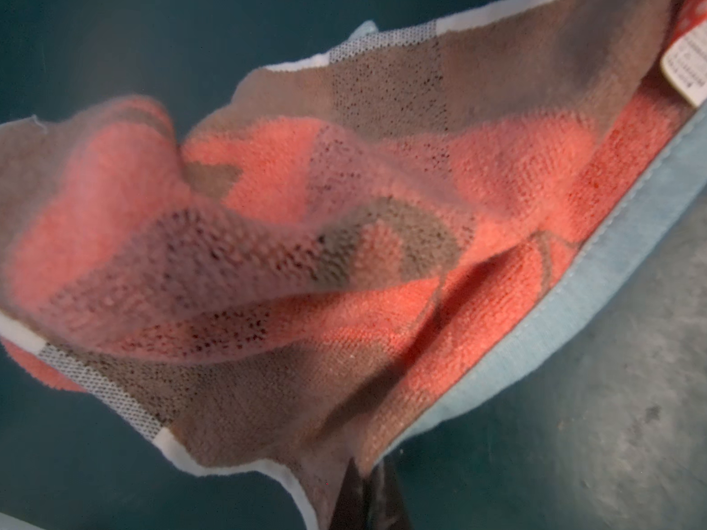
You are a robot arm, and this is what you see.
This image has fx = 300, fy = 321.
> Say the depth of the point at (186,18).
Approx. 0.177 meters.
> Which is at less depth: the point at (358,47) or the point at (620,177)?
The point at (620,177).
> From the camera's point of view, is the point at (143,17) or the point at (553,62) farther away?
The point at (143,17).
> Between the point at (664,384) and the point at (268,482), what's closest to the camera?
The point at (664,384).
